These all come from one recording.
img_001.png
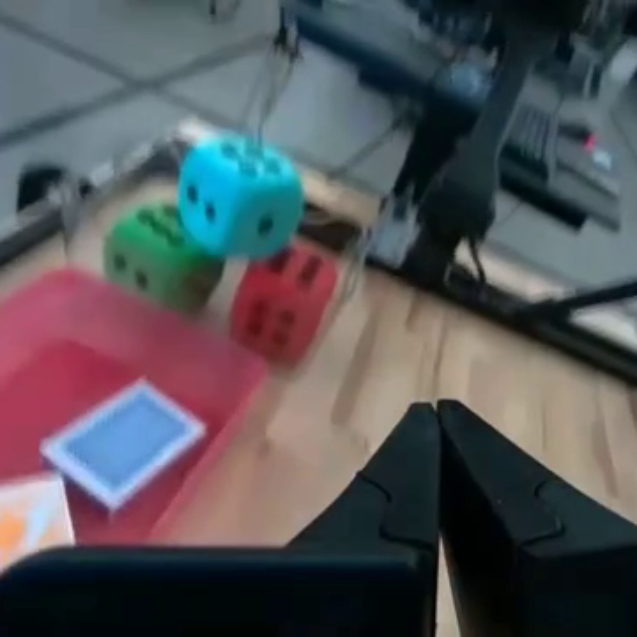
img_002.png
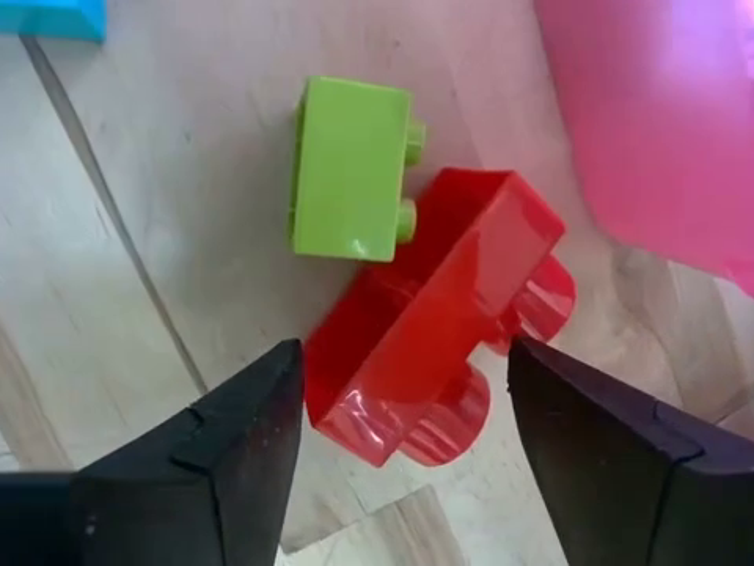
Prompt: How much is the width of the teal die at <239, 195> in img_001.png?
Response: 107 millimeters

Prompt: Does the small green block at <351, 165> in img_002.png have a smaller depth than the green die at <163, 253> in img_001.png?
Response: Yes

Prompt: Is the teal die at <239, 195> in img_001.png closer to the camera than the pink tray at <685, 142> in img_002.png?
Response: No

